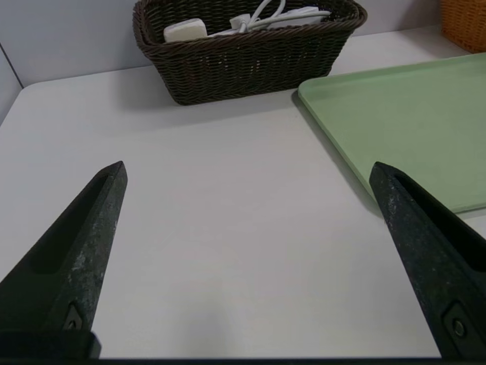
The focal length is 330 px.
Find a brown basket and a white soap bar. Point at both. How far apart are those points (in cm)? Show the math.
Brown basket: at (220, 67), depth ≈ 41.5 cm
White soap bar: at (189, 29), depth ≈ 45.0 cm
Offset across the image ≈ 7.8 cm
Depth offset = 45.0 - 41.5 = 3.5 cm
Total distance = sqrt(offset across the image^2 + depth offset^2) = sqrt(7.8^2 + 3.5^2) = 8.5 cm
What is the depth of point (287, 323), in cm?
23.7
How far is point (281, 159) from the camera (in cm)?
36.5
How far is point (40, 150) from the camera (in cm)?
41.8
